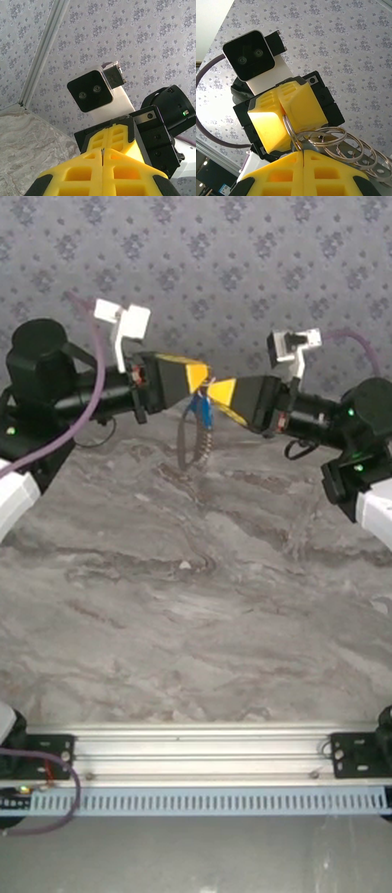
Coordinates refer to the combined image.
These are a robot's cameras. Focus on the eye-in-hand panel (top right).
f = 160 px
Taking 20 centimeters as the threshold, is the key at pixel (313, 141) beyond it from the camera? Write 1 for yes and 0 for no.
0
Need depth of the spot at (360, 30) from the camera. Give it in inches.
25.4 inches from the camera.
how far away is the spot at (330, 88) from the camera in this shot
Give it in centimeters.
70.6 centimeters, roughly.
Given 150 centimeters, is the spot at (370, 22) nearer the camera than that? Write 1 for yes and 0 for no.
1
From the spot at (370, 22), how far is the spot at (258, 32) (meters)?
Somewhere around 0.640 meters.
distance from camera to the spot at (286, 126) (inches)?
Roughly 3.7 inches from the viewpoint.
